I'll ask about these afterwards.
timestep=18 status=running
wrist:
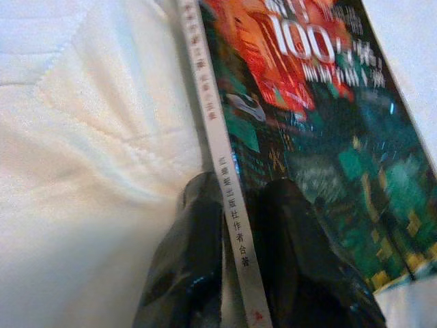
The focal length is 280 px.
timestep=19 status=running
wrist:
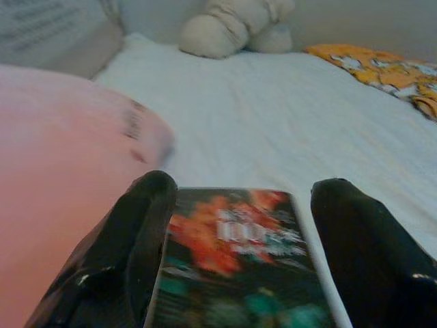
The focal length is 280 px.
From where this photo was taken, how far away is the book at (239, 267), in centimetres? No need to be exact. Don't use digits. Twenty-six centimetres
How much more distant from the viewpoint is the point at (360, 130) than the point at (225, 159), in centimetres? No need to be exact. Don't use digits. Sixteen centimetres
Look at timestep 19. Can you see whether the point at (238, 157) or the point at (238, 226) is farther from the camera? The point at (238, 157)
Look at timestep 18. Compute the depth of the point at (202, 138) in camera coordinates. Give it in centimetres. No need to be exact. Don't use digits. Eleven centimetres
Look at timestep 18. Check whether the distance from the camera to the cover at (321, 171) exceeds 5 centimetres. Yes
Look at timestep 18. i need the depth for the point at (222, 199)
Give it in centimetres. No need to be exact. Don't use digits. Nine centimetres
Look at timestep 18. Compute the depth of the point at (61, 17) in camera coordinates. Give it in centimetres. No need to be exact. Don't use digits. Eleven centimetres
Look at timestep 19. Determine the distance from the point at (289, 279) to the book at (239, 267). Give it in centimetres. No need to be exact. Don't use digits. Five centimetres
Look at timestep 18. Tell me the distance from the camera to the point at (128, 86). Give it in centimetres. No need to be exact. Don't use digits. Eleven centimetres
